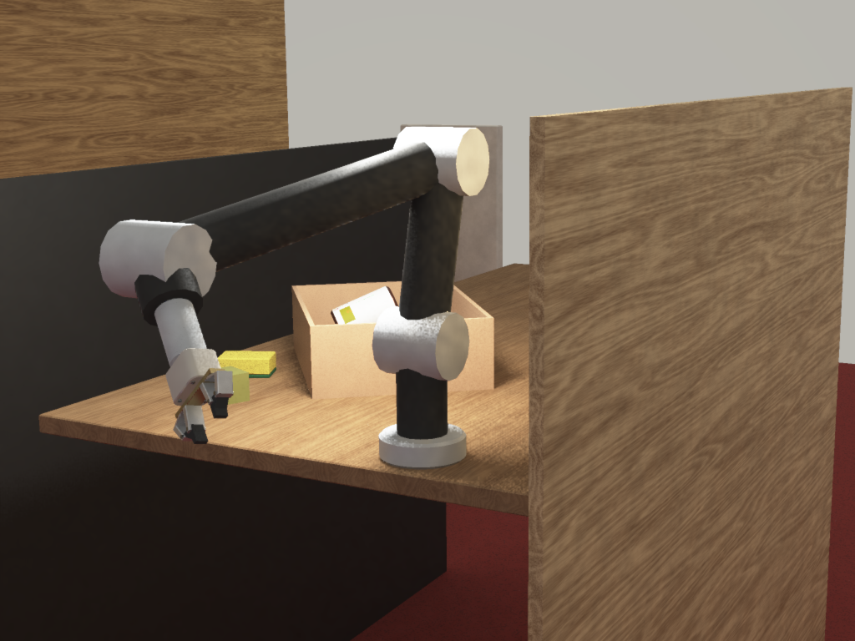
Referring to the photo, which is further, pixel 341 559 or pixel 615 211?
pixel 341 559

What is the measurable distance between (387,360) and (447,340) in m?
0.086

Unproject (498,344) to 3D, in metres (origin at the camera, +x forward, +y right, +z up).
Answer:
(2.465, 0.137, -0.046)

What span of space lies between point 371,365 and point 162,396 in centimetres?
35.0

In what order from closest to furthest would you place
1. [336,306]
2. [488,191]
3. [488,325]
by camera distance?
[488,325] < [336,306] < [488,191]

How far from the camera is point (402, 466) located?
170.6 centimetres

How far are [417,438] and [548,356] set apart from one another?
10.02 inches

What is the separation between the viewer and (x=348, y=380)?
2.076m

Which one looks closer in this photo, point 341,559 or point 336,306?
point 336,306

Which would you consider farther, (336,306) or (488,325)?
(336,306)

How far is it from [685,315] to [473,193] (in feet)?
1.585

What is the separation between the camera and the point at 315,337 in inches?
80.84

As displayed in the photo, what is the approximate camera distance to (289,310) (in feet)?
9.698

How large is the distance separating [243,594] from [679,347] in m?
1.333

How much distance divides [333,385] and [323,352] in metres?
0.057

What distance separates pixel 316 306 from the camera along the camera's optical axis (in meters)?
2.443

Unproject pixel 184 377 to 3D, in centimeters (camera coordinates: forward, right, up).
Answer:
(137.9, -26.0, -6.1)

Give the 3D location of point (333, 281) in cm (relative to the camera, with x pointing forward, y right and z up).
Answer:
(310.9, -22.7, 9.4)

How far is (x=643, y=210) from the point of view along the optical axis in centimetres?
180.6

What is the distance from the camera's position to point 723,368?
222.9 centimetres

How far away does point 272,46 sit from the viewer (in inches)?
296.03

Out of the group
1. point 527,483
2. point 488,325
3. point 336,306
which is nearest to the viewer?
point 527,483

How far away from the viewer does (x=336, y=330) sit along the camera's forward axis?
2057 mm
